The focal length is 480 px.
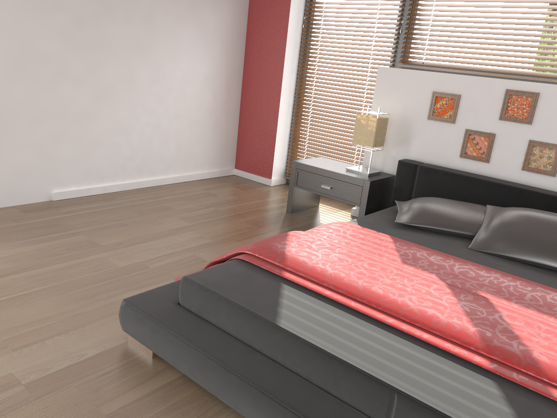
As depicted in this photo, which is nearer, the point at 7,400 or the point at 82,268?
the point at 7,400

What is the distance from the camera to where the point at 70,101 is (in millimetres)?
3449

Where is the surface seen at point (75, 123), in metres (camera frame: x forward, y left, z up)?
(3.52, 1.48, 0.62)

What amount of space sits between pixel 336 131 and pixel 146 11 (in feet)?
6.11

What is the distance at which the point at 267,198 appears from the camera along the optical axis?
13.8 ft

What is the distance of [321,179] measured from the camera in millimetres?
3645

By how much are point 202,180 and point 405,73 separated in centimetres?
208

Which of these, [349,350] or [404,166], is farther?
[404,166]

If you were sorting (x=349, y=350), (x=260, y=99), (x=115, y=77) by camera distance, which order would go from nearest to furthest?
(x=349, y=350) → (x=115, y=77) → (x=260, y=99)

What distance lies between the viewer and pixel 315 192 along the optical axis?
12.1ft

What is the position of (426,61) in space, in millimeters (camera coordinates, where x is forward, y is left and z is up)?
(3782, -1158, 1158)

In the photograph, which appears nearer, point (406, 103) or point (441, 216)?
point (441, 216)

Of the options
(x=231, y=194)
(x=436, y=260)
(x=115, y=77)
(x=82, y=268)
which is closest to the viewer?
(x=436, y=260)

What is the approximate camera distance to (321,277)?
6.24ft

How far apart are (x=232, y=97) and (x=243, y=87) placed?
0.51 feet

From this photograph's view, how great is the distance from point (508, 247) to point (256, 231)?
162 centimetres

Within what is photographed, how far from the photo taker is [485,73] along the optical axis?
3.45 m

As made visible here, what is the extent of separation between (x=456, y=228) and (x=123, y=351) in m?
1.86

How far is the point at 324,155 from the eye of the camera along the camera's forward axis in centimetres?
444

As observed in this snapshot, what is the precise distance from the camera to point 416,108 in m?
3.54

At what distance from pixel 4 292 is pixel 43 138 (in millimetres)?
1494

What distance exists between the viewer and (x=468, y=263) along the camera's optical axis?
2244mm

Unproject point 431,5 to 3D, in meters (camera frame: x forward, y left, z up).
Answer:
(3.63, -1.15, 1.53)
